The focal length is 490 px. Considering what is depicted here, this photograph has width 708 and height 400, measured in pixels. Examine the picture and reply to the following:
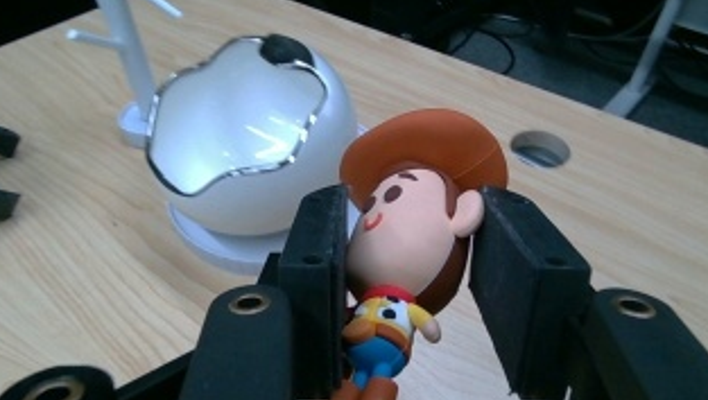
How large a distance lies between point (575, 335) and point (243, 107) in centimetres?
33.0

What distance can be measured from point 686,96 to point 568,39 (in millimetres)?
451

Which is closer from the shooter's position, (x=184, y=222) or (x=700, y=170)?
(x=184, y=222)

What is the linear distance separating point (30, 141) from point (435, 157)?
0.439 meters

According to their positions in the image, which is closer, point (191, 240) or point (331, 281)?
point (331, 281)

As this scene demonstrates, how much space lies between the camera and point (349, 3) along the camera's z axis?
1.668m

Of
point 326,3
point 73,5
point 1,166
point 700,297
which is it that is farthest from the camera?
point 326,3

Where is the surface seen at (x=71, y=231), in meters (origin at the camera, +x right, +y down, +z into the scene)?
(-0.204, 0.023, 0.361)

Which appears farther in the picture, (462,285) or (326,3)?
(326,3)

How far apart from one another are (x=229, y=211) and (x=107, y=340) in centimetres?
11.2

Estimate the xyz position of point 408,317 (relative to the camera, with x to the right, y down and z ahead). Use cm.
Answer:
(1.0, 2.1, 8.9)

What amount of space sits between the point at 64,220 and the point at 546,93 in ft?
1.392

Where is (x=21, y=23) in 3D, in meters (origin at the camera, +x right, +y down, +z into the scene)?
(-0.589, -0.313, 0.895)

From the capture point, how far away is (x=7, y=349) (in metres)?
0.296

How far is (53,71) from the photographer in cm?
51.8

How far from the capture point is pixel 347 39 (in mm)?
548

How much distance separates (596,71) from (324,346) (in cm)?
183.3

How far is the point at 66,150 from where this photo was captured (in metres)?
0.426

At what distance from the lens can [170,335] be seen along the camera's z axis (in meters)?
0.298

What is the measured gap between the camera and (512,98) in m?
0.459

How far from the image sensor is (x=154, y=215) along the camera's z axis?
0.369 metres

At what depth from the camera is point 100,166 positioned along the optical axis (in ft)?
1.347

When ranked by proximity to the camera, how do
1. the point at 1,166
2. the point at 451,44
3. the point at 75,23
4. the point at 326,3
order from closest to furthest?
the point at 1,166
the point at 75,23
the point at 326,3
the point at 451,44
